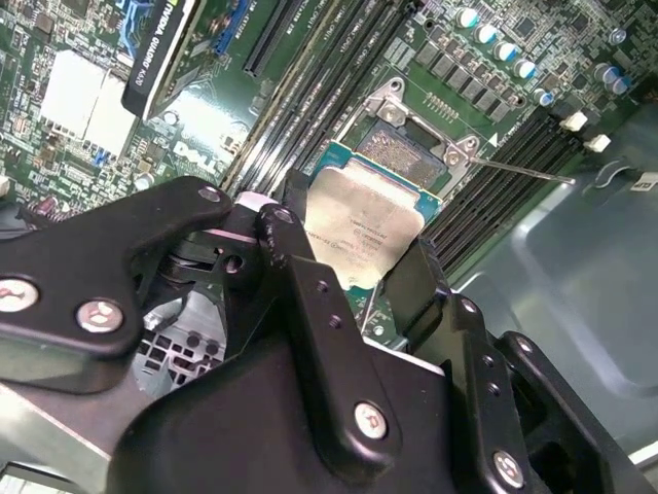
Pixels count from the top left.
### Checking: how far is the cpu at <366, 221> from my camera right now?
The cpu at <366, 221> is at a depth of 14.2 cm.

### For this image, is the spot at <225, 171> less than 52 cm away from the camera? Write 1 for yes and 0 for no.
1

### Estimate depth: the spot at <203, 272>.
By my estimate, the spot at <203, 272> is 10.1 cm from the camera.

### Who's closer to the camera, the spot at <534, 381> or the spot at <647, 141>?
Measured from the camera, the closer of the spot at <534, 381> and the spot at <647, 141> is the spot at <534, 381>.

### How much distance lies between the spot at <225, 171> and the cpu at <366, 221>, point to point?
The cpu at <366, 221> lies at a distance from the spot at <225, 171> of about 13.2 cm.

